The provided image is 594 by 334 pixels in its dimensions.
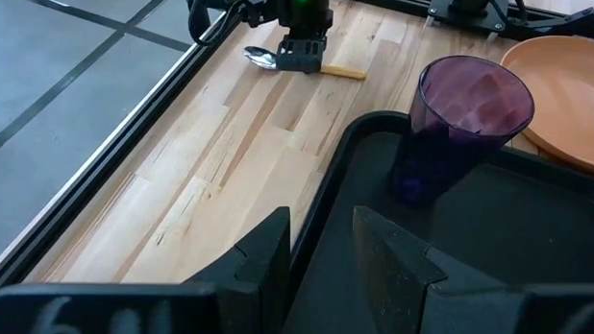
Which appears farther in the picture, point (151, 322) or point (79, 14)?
point (79, 14)

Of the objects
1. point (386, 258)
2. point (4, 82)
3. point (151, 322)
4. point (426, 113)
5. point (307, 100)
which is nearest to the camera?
point (151, 322)

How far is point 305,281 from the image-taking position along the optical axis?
0.328 meters

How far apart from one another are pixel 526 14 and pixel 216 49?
1.721ft

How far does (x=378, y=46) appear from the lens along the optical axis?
20.52 inches

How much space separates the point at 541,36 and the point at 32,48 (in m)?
2.351

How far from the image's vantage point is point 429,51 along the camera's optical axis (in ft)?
1.691

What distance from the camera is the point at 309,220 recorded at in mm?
344

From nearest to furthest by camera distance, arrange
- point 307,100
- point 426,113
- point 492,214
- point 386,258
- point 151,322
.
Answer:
point 151,322, point 386,258, point 426,113, point 492,214, point 307,100

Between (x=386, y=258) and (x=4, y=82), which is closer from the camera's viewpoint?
(x=386, y=258)

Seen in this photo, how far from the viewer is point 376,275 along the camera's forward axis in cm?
8.4

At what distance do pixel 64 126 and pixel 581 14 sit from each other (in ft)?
6.095

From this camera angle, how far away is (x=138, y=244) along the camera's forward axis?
34.9 centimetres

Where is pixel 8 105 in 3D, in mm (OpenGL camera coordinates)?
(-1454, 313, -1552)

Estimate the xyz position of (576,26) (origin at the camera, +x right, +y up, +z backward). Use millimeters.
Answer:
(440, 222, -487)

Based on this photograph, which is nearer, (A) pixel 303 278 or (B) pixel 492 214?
(A) pixel 303 278

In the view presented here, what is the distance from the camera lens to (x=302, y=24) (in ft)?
1.336

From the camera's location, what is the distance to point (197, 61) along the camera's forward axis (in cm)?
48.3

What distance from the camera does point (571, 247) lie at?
0.345 metres

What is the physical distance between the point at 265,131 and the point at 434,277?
38.2cm

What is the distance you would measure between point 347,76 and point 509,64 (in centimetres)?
24.7

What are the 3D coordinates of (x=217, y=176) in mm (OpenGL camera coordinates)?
(-100, -11, -394)

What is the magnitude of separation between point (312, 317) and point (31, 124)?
1.795 metres
